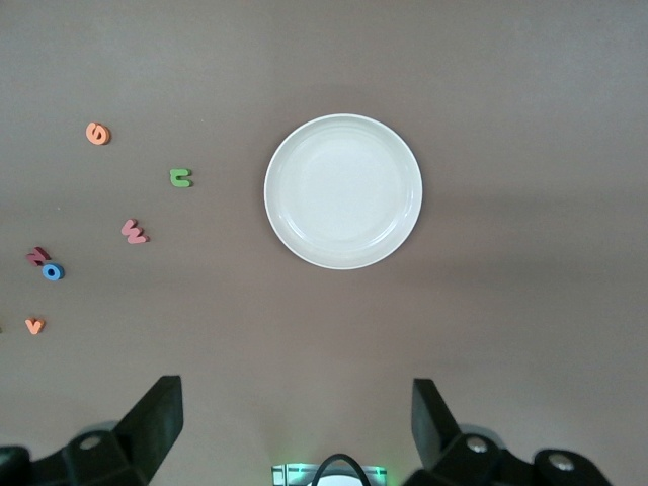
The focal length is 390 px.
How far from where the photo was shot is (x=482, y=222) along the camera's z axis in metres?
0.52

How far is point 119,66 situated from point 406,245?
42.7 centimetres

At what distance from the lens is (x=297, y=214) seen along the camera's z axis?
522 millimetres

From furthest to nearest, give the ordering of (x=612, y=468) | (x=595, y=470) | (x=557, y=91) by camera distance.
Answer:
(x=612, y=468) > (x=557, y=91) > (x=595, y=470)

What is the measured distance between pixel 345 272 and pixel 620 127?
0.39 meters

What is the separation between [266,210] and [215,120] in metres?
0.13

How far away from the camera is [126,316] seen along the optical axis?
1.926ft

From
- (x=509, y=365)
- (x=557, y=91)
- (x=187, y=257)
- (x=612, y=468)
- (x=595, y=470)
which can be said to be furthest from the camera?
(x=612, y=468)

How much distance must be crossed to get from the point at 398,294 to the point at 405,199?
14.0cm

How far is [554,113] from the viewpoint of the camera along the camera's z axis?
0.48 meters

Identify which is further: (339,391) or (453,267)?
(339,391)

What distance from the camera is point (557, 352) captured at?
58.3 centimetres

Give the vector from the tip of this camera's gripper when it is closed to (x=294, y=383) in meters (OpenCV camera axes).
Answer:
(-0.040, 0.159, 0.452)

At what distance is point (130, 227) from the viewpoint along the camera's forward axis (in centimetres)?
53.4

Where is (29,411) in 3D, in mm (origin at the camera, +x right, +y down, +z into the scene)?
(-498, 280, 652)

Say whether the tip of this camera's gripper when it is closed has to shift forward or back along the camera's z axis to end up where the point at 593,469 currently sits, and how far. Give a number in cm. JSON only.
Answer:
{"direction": "back", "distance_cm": 6.8}

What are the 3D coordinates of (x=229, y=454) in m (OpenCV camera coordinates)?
(-0.167, 0.360, 0.668)

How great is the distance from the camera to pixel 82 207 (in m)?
0.53

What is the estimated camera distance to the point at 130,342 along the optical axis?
1.976 feet

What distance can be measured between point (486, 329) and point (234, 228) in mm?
392

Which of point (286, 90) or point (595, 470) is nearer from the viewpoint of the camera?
point (595, 470)

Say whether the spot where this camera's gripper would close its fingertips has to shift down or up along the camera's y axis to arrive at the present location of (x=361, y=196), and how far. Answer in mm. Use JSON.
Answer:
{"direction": "up", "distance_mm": 122}

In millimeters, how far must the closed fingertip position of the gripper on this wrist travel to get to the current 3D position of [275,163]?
366

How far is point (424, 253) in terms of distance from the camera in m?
0.54

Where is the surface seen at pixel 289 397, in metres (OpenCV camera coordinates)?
(-0.060, 0.245, 0.625)

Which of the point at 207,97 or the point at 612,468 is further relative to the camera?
the point at 612,468

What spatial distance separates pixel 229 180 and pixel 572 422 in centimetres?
65.0
